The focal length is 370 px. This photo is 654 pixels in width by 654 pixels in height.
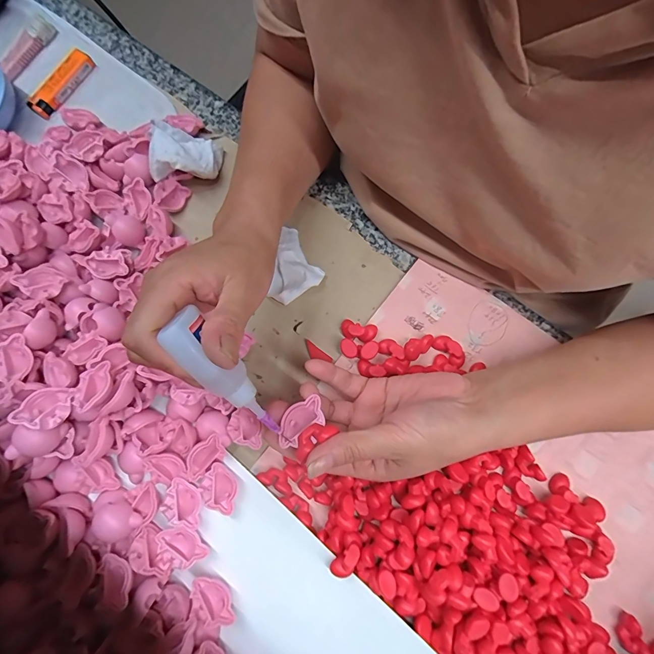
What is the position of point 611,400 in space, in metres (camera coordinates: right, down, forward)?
(0.194, 0.050, 0.254)

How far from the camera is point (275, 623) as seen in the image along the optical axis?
0.908 feet

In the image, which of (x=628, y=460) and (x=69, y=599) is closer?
(x=69, y=599)

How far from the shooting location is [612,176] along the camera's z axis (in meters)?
0.190

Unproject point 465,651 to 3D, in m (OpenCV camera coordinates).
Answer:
(0.096, 0.224, 0.256)

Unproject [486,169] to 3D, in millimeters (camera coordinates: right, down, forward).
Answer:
(100, -98, 232)

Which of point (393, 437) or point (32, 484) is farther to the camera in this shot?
point (32, 484)

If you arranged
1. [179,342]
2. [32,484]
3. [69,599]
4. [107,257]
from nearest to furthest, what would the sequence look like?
[179,342] < [69,599] < [32,484] < [107,257]

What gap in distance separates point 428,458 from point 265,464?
14.3 cm

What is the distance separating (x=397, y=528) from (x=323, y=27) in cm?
33.3

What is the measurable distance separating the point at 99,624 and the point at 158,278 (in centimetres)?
25.5

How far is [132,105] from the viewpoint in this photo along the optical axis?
387 mm

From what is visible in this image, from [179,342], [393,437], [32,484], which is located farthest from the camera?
[32,484]

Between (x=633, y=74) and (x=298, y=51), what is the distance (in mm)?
224

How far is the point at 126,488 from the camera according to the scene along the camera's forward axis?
29.2cm

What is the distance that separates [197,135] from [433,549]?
42.0 centimetres

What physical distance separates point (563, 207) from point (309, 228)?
8.21 inches

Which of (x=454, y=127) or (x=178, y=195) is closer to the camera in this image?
(x=454, y=127)

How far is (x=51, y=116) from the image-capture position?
1.274 ft

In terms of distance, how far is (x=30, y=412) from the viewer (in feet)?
0.860

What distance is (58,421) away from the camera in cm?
26.5

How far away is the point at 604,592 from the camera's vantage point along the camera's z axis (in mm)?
277

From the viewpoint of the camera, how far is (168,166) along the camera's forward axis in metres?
0.338
